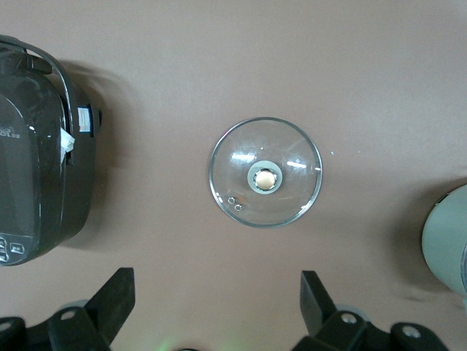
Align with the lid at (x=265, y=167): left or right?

Right.

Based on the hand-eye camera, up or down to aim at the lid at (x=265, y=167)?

Up.

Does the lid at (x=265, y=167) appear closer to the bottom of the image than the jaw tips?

No.

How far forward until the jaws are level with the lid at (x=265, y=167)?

About 408mm.

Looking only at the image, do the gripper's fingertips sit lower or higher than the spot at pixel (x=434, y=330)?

Higher.

